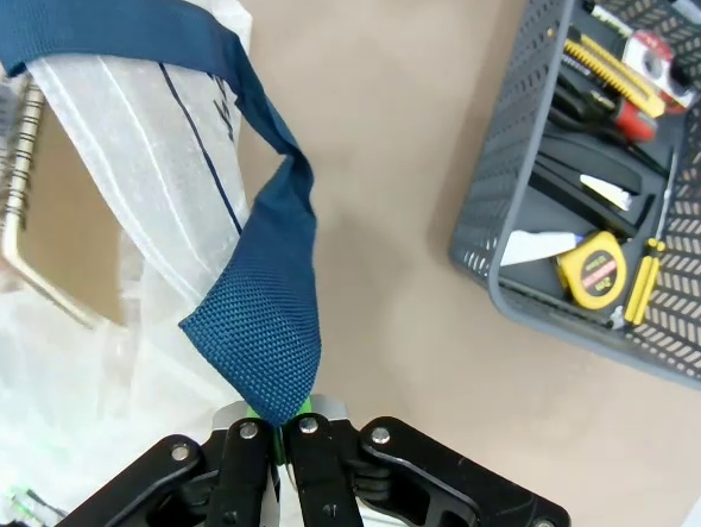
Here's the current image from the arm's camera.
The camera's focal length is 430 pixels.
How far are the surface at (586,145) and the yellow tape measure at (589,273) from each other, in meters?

They're about 0.104 meters apart.

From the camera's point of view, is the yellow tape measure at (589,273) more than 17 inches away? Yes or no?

no

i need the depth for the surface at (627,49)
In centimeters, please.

I'd estimate 28.8 centimeters.

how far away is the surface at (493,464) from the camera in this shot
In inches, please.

Around 14.1 inches.

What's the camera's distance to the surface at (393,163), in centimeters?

33.4 centimeters, roughly.

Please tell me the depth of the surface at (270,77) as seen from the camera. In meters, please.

The depth is 0.332 meters.

